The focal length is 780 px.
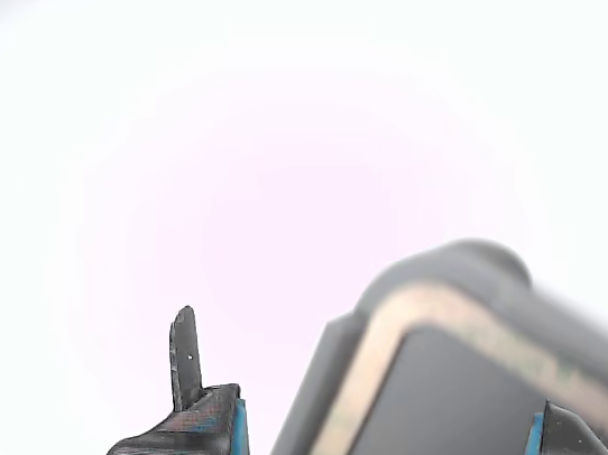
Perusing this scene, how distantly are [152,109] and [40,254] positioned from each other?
10.5cm

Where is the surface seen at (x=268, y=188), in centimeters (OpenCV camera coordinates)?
(-1.5, -1.6, 32.8)

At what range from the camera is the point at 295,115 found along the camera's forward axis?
31.9cm

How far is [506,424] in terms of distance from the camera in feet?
0.802

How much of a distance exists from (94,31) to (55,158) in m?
0.069

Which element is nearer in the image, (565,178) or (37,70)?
(565,178)

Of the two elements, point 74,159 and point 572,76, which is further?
point 74,159

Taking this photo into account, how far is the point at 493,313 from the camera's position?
24.0 centimetres

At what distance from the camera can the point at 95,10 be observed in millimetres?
362

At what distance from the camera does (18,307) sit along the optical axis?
40.2 cm

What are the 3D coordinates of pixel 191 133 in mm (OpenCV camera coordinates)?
(-50, -42, 342)

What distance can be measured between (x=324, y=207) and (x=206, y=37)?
9.5 centimetres

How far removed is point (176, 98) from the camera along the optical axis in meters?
0.344

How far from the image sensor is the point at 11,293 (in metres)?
0.403

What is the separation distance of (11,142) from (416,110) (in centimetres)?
22.8

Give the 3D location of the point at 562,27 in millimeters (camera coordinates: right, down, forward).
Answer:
(97, -77, 267)

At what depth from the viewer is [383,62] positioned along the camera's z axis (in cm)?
30.0

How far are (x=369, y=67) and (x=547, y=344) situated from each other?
13.2 centimetres

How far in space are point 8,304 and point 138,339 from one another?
0.097 m

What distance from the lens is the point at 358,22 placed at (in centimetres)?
30.3

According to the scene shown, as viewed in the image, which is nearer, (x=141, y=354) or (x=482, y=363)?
(x=482, y=363)
